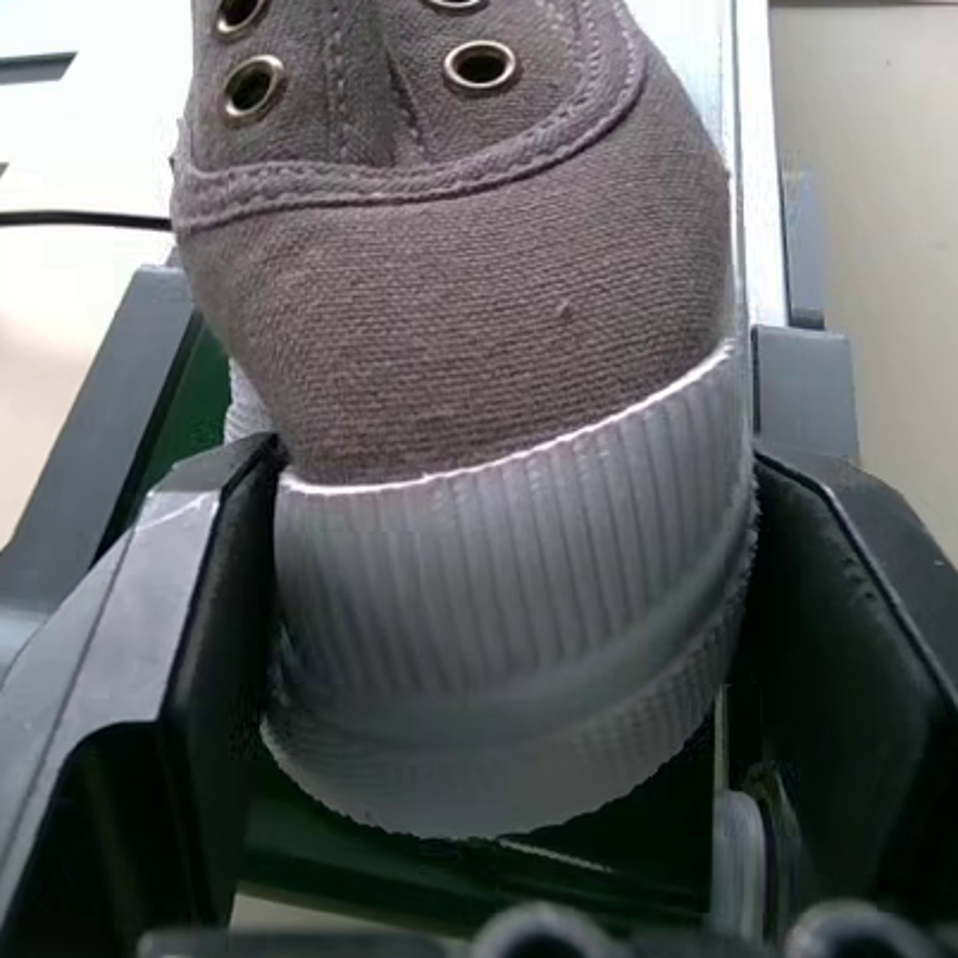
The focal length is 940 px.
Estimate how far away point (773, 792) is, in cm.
8.4
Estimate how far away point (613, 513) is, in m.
0.07
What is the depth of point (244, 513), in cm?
8.0
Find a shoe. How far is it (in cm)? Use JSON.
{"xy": [468, 322], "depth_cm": 7.7}
